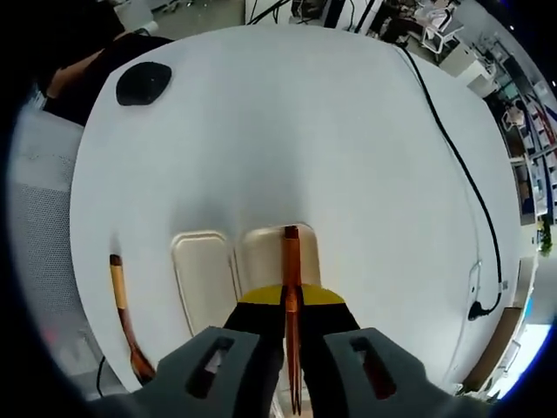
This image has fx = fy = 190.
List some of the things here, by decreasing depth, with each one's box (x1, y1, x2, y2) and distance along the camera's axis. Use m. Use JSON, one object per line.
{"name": "beige compartment tray", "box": [235, 224, 320, 294], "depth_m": 0.133}
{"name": "beige compartment tray", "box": [171, 231, 239, 335], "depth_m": 0.129}

